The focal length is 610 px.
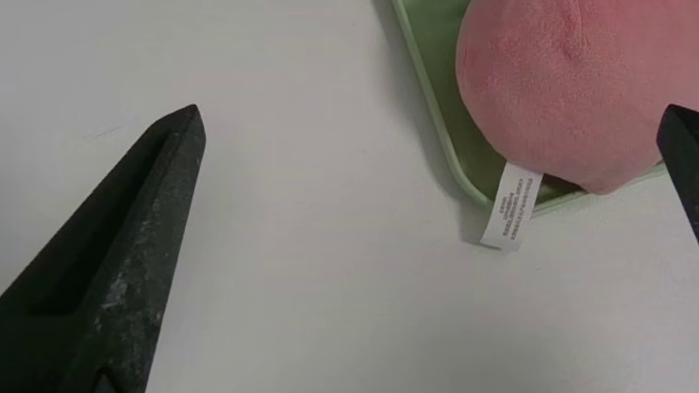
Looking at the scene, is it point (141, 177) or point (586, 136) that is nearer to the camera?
point (141, 177)

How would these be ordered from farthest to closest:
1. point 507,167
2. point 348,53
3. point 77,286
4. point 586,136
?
point 348,53
point 507,167
point 586,136
point 77,286

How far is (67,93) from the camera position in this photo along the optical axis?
0.925 feet

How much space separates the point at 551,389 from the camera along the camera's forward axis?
293mm

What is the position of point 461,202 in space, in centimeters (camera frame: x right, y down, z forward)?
(5.6, 0.2, 30.1)

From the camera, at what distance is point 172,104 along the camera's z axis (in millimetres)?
288

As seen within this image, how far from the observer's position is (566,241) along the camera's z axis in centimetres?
30.5

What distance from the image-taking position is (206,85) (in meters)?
0.292

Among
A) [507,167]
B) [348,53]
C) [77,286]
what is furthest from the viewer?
[348,53]

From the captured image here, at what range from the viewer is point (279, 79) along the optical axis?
297 millimetres

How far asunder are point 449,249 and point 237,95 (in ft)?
0.414

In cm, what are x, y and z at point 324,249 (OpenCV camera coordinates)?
(-1.1, 2.4, 28.8)

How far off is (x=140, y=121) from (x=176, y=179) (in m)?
0.192

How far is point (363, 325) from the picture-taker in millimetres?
285

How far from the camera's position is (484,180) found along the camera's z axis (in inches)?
11.75

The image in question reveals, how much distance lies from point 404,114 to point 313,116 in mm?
45

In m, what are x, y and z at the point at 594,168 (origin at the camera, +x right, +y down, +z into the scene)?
(0.108, -0.013, 0.262)

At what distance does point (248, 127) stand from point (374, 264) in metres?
0.088

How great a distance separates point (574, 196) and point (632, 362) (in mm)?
86

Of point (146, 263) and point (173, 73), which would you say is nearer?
point (146, 263)

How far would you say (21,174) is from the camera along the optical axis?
0.900 feet

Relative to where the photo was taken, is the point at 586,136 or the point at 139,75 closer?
the point at 586,136

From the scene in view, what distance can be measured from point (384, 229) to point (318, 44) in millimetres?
98
